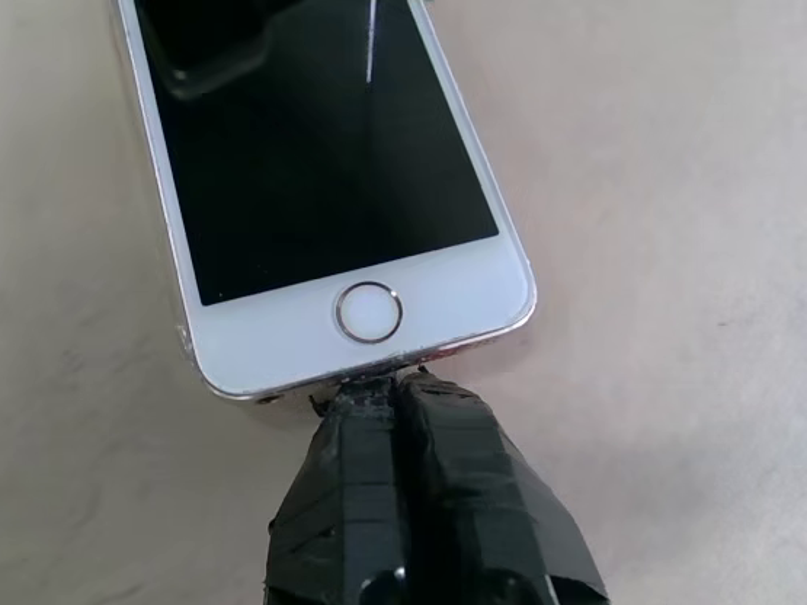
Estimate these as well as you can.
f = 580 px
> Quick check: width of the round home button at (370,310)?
11 millimeters
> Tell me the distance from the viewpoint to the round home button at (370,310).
95 millimeters
